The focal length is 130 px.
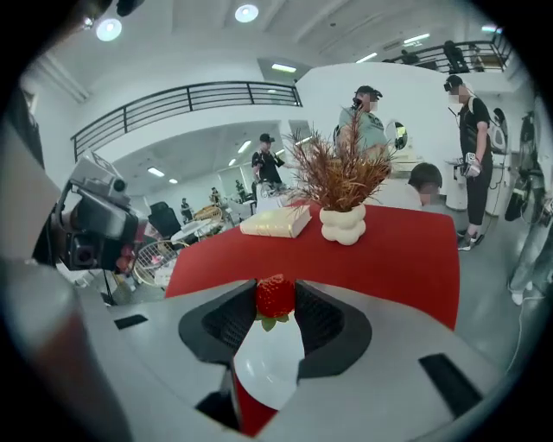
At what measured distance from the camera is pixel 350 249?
0.254 m

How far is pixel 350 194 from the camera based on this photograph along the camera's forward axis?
0.725ft

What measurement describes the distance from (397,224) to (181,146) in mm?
3854

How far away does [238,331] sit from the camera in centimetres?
7.5

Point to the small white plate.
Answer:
(269, 367)

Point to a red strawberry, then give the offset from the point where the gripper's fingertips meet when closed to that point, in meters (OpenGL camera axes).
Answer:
[275, 296], offset (0.006, -0.012, 0.007)

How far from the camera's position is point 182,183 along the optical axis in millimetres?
3760

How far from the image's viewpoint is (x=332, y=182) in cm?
22.1

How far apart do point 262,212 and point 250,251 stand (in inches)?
8.68

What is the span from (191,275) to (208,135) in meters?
3.456

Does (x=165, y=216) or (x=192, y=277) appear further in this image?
(x=165, y=216)

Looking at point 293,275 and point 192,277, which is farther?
point 192,277

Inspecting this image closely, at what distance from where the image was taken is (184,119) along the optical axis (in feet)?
6.618

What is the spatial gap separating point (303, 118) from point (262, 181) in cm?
290.1

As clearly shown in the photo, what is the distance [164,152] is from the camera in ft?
7.658

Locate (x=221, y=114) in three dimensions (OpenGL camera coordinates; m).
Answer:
(-1.244, 2.362, -2.357)

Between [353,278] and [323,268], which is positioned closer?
[353,278]

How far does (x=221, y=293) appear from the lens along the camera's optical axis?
0.076 meters

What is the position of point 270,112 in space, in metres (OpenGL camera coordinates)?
(-0.152, 2.766, -2.849)
